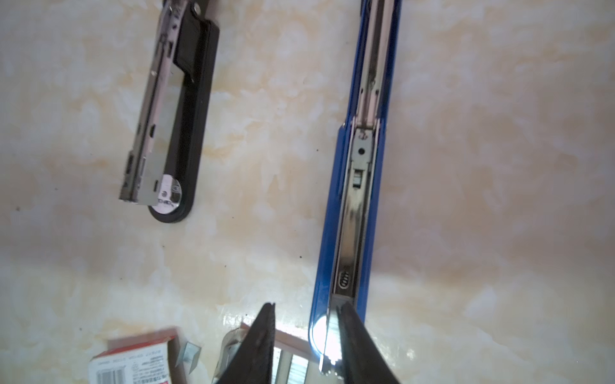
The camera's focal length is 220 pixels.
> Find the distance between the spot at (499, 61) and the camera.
~14.1 cm
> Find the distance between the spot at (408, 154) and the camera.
~14.8 cm
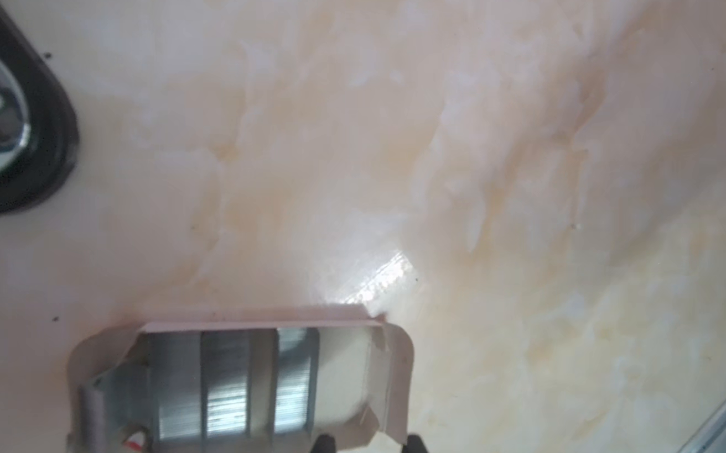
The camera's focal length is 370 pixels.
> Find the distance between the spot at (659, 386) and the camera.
~19.1 cm
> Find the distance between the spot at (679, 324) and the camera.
~18.8 cm
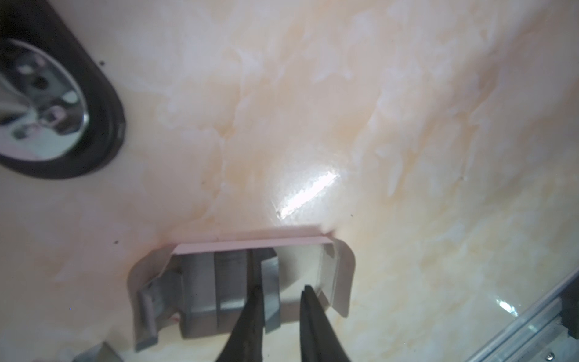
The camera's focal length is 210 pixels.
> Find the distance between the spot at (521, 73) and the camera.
~11.4 cm
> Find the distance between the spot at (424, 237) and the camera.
~12.6 cm
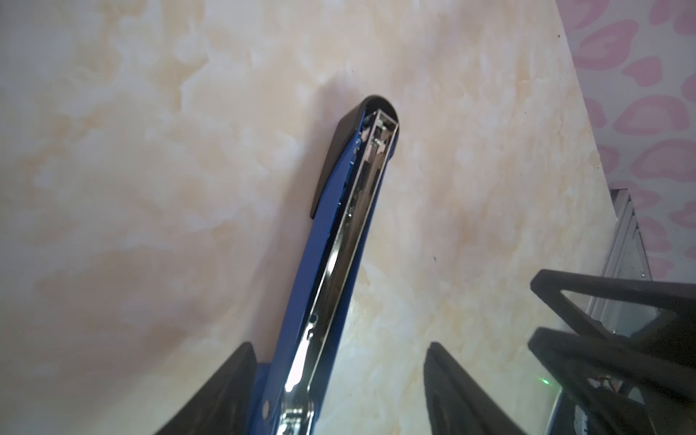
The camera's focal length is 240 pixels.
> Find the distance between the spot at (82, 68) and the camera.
~9.1 cm
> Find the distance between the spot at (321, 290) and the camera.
~11.3 cm
